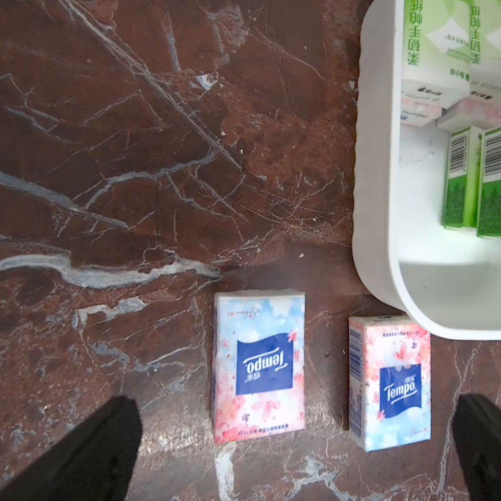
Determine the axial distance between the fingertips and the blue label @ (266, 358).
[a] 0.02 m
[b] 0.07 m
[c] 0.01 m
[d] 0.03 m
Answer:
b
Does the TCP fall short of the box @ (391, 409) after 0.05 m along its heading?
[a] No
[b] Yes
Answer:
b
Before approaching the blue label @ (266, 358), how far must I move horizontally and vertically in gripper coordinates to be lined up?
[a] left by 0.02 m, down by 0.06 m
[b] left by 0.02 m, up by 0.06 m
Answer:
a
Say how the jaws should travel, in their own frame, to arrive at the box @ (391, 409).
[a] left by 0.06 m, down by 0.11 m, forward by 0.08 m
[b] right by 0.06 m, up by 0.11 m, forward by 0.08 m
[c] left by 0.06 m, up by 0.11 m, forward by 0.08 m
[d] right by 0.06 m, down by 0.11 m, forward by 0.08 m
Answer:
d
